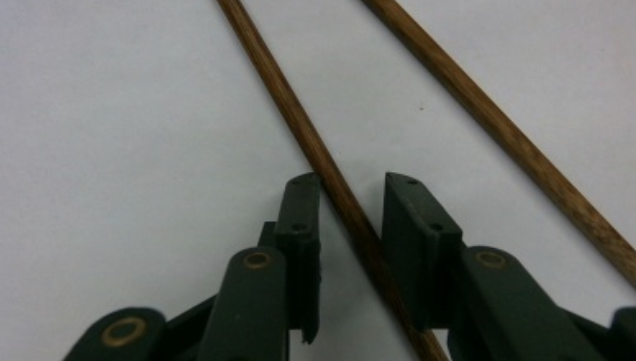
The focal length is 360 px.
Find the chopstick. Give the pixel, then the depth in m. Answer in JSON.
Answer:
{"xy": [304, 138], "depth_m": 0.109}

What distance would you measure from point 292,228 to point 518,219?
0.080 metres

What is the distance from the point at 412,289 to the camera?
0.075m

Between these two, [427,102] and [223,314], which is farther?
[427,102]

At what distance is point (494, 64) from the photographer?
0.111 m

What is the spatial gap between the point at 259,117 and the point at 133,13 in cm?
4.9

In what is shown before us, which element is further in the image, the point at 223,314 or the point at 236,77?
the point at 236,77

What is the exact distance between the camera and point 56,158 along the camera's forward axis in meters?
0.106

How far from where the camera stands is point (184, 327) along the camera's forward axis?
0.065 meters

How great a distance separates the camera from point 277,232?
0.235 ft

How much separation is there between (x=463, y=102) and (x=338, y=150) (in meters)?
0.042

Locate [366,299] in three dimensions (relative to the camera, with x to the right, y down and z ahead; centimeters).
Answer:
(1.5, 3.7, 11.2)

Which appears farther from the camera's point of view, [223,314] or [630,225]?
[630,225]

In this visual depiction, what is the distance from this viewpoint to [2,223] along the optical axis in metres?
0.106

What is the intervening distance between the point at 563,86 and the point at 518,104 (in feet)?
0.052

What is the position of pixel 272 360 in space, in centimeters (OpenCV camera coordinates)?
(-0.6, 2.5, 4.9)

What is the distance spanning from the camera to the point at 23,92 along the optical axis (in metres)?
0.106

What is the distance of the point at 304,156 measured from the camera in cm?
11.0
